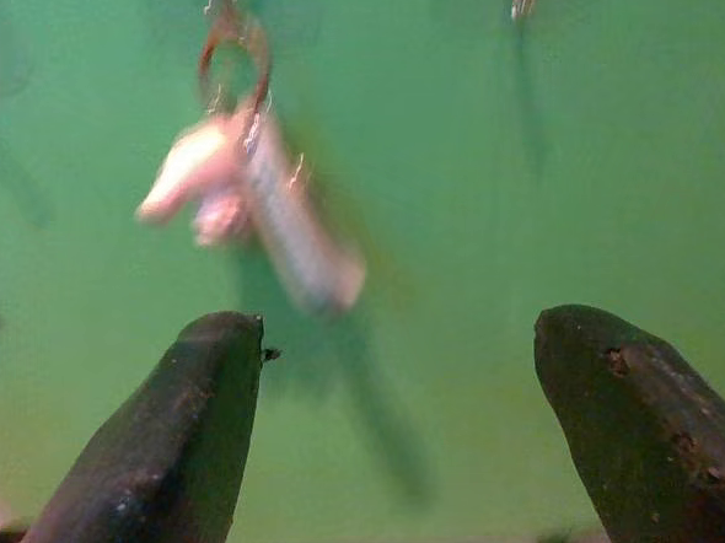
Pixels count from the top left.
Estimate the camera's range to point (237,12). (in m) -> 0.14
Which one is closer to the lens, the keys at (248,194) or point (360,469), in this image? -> keys at (248,194)
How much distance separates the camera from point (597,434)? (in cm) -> 8
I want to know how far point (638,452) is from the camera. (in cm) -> 7
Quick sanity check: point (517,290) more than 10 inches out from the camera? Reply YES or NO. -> NO.
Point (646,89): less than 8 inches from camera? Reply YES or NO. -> YES.
